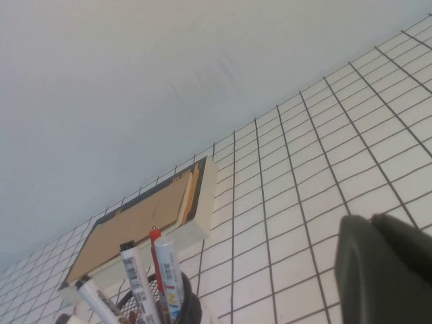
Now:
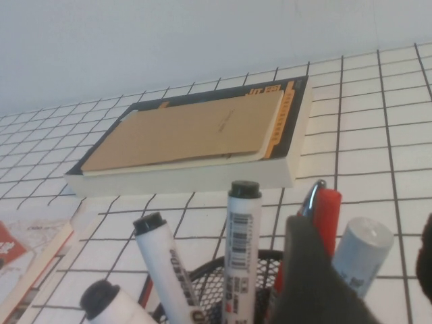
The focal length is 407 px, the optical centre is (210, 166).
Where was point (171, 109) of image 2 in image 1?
[123, 213]
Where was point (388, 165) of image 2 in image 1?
[261, 199]
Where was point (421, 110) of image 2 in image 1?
[279, 153]
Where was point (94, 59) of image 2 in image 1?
[61, 197]
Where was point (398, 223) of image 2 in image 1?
[266, 234]
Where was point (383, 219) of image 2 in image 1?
[258, 234]
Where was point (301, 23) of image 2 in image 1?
[196, 120]
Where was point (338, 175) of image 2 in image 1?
[234, 217]
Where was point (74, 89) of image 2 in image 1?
[53, 226]
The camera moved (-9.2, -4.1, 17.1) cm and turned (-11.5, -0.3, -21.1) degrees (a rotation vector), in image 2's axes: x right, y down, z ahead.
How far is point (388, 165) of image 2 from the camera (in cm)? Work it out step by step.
Match in image 1: (261, 199)
Lens distortion: small
Without the rotation = (261, 199) rotated by (11.5, 0.3, 21.1) degrees = (263, 135)
Shift in x = 263 − 388 = -125 px
Pixels from centre = 263 − 210 = 53 px
Depth = (focal length × move right − pixels from centre × move ahead) ÷ shift = (407 × (-9.2) − 53 × 17.1) ÷ (-125) = (-3744.4 − 906.3) ÷ (-125) = -4650.7 ÷ (-125) = 37.2 cm
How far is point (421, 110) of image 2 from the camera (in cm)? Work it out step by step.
Match in image 1: (279, 153)
Lens distortion: small
Without the rotation = (279, 153) rotated by (11.5, 0.3, 21.1) degrees = (298, 99)
Shift in x = 298 − 421 = -123 px
Pixels from centre = 298 − 210 = 88 px
Depth = (focal length × move right − pixels from centre × move ahead) ÷ shift = (407 × (-9.2) − 88 × 17.1) ÷ (-123) = (-3744.4 − 1504.8) ÷ (-123) = -5249.2 ÷ (-123) = 42.7 cm
